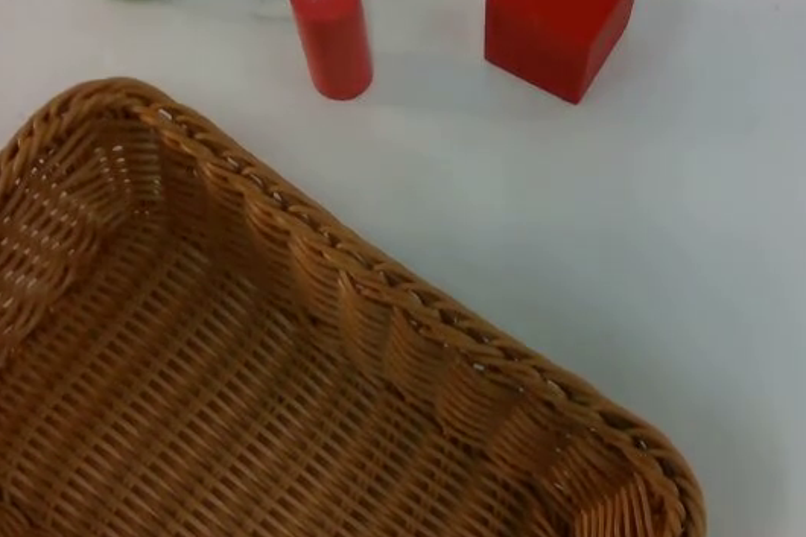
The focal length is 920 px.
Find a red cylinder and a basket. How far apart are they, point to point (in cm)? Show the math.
Red cylinder: at (332, 37), depth ≈ 38.4 cm
Basket: at (294, 437), depth ≈ 37.4 cm
Gap across the image ≈ 16.5 cm
Depth gap = 38.4 − 37.4 = 1.0 cm
Distance = √(gap across the image² + depth gap²) = √(16.5² + 1.0²) = 16.5 cm
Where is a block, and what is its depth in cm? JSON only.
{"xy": [557, 29], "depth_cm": 38.2}
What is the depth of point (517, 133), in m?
0.42
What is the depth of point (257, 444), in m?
0.37
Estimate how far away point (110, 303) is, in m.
0.39
